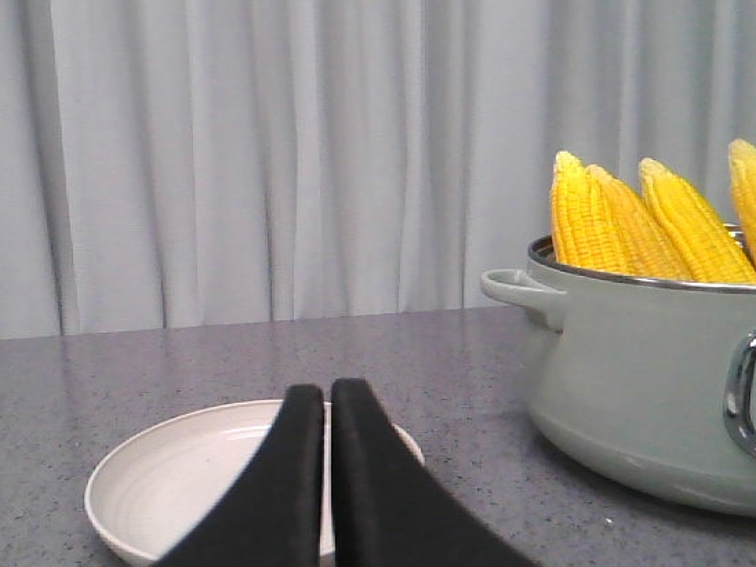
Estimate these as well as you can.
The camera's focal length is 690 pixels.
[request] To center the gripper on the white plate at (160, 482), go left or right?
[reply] Left.
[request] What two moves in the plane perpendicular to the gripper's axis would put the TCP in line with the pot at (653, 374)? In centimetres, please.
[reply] 17.9 cm to the right, 12.1 cm down.
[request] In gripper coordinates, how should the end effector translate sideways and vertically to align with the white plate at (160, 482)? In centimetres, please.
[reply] 9.6 cm to the left, 21.4 cm down.
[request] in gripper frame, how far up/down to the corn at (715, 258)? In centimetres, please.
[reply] 10.4 cm down.
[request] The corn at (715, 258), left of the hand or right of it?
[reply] Right.
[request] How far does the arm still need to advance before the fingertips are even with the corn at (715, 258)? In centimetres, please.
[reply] 33.8 cm.
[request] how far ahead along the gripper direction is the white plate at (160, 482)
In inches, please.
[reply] 9.7 in.
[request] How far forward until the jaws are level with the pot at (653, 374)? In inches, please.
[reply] 8.5 in.
